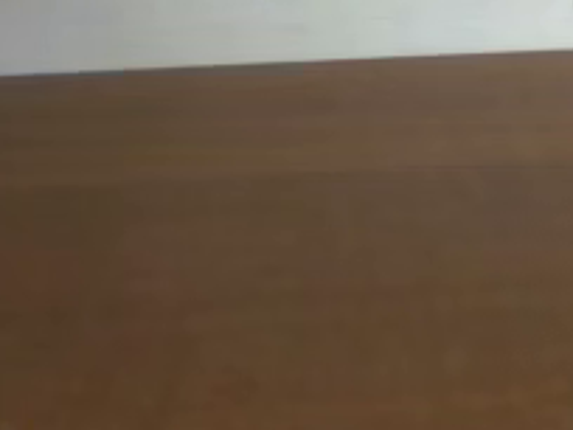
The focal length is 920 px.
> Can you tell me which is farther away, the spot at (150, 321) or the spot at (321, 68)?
the spot at (321, 68)
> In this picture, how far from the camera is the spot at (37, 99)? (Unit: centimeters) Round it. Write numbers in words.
sixty-three centimetres
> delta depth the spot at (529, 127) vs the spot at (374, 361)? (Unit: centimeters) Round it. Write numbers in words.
fifteen centimetres
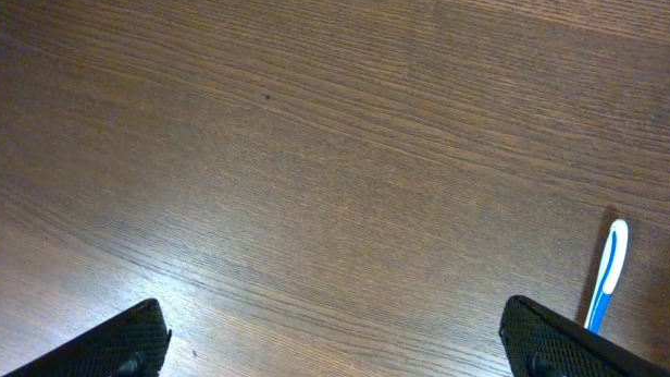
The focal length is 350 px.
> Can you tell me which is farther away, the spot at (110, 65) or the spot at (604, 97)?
the spot at (110, 65)
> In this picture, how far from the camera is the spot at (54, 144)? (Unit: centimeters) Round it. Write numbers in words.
thirty-three centimetres
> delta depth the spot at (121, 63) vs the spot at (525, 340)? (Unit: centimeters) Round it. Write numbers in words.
twenty-two centimetres
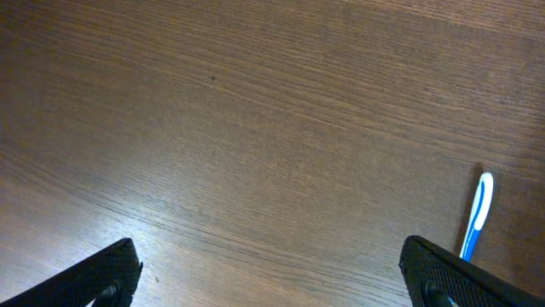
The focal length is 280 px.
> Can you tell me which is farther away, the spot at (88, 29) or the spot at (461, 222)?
the spot at (88, 29)
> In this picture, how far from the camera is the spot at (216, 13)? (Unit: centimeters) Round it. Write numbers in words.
twenty-six centimetres
